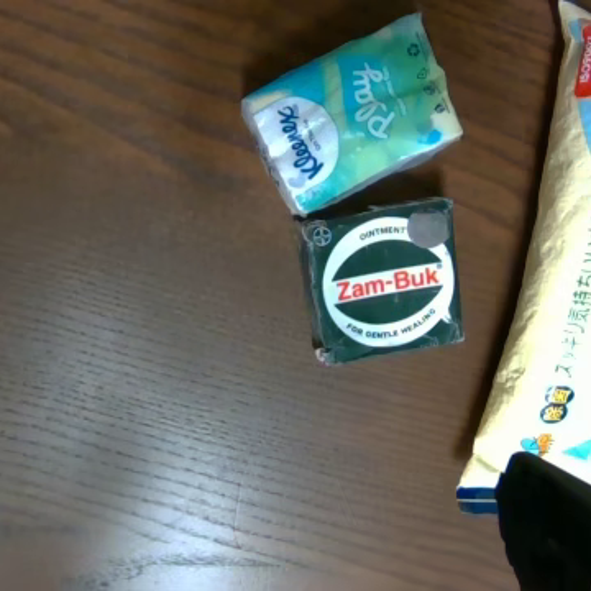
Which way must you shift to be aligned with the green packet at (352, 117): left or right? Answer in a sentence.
In this image, the green packet at (352, 117) sits on the gripper's right.
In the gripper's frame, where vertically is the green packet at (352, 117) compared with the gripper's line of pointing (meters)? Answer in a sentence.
In the end effector frame, the vertical misalignment between the approach axis and the green packet at (352, 117) is 0.044 m up.
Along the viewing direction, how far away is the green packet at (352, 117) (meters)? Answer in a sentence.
The z-distance from the camera to the green packet at (352, 117) is 0.203 m.
